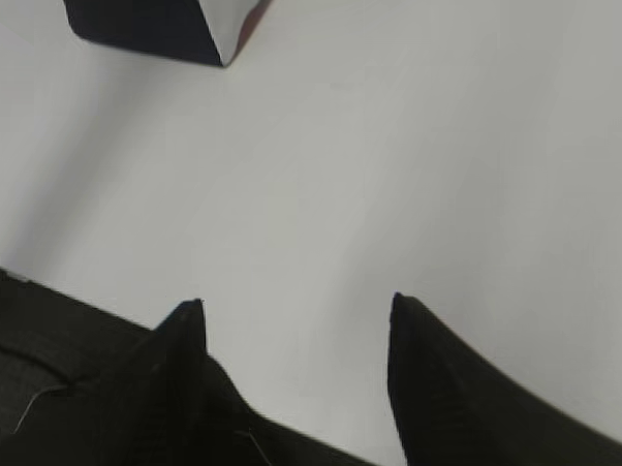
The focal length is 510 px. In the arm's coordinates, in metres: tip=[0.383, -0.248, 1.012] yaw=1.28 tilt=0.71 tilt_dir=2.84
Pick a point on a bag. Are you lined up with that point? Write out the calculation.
Bag: at (154, 27)
Where the gripper would land, going straight down: (288, 362)
Gap right in the picture: about -0.100 m
Gap up in the picture: about 0.250 m
Picture right, in the arm's axes = (cos(yaw), sin(yaw)) = (cos(1.28), sin(1.28)) = (0.287, 0.958)
Picture up, in the arm's axes = (-sin(yaw), cos(yaw)) = (-0.958, 0.287)
Move = gap right * picture right + gap up * picture up = -0.100 * (0.287, 0.958) + 0.250 * (-0.958, 0.287) = (-0.268, -0.024) m
Goal = tip + move = (0.383, -0.248) + (-0.268, -0.024) = (0.115, -0.272) m
Length of the move = sqrt((-0.268)^2 + (-0.024)^2) = 0.269 m
Lined up (within 0.02 m)? 0.269 >= 0.02, so no
